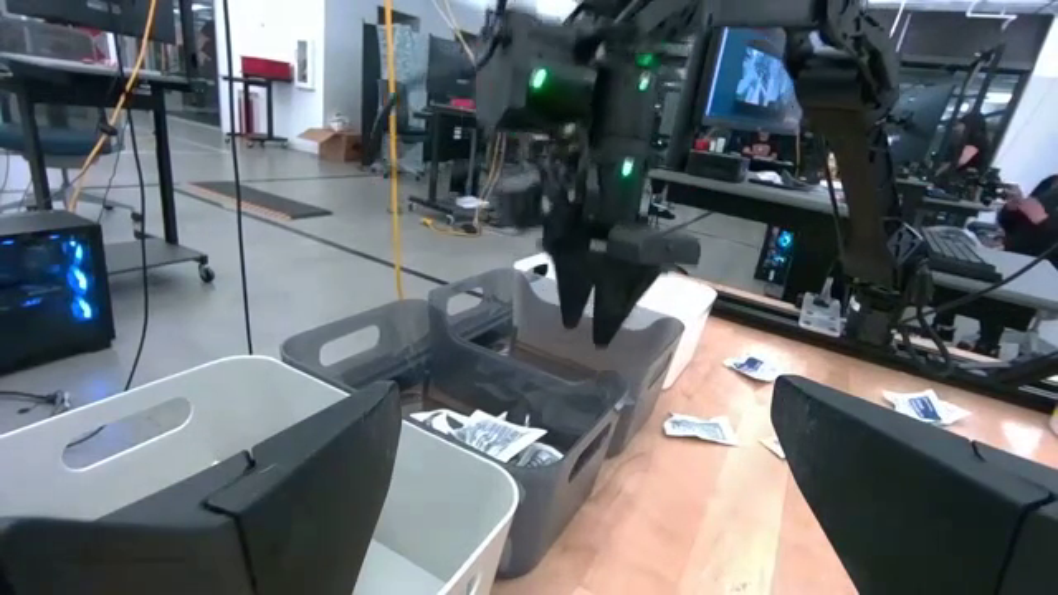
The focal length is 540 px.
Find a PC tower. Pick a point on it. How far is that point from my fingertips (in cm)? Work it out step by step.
Where the fingertips would meet: pixel (583, 397), depth ≈ 11.0 cm
PC tower: pixel (57, 319), depth ≈ 173.2 cm
Ahead = object depth − fingertip depth = 173.2 − 11.0 = 162.2 cm
Right of the fingertips ≈ -157.0 cm
Down from the fingertips ≈ 3.4 cm
Distance = √(ahead² + right² + down²) = √(162.2² + (-157.0)² + 3.4²) = 225.8 cm
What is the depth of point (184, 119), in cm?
500.1
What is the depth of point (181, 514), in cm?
5.8
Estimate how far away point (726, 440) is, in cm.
43.8
